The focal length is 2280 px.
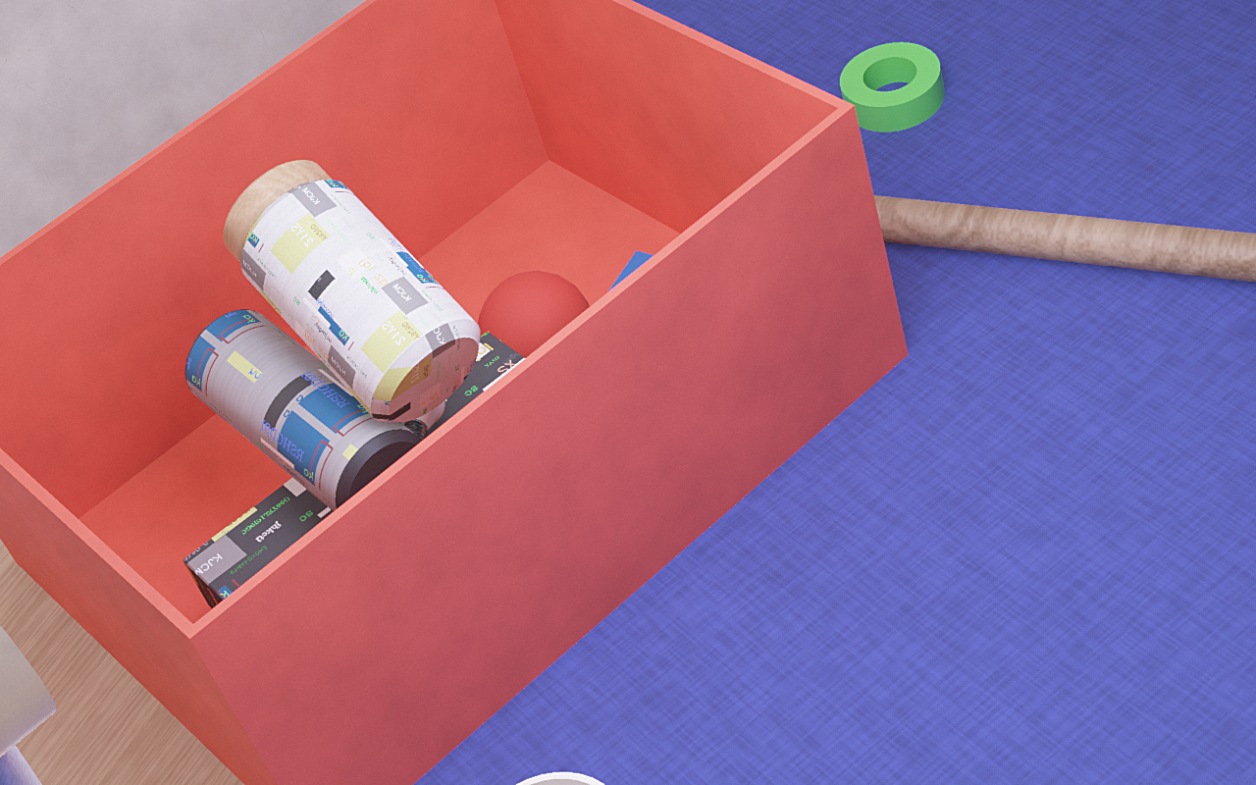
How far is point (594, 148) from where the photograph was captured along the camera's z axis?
52.16 inches

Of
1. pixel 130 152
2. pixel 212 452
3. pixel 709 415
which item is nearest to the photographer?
pixel 709 415

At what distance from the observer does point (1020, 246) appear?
3.990ft

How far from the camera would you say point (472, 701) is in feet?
3.556

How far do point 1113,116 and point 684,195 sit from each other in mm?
249

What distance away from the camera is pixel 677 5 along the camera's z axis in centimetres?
147.0

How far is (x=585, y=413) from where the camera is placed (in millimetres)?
1050

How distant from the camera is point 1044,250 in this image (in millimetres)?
1211

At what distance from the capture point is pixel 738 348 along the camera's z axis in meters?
1.104

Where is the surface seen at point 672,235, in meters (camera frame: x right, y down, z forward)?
(0.026, -0.090, 1.309)

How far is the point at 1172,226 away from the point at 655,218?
0.299 m

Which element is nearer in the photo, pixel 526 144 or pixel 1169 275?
pixel 1169 275

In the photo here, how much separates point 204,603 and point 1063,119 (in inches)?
21.73

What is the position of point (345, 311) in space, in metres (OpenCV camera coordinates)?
(-0.130, -0.037, 1.049)

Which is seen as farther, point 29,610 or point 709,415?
point 29,610

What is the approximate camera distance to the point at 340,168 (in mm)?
1279

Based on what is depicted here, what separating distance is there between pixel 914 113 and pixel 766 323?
0.878 ft

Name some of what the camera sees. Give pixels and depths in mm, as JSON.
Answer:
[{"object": "jar", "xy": [351, 291], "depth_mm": 1050}]
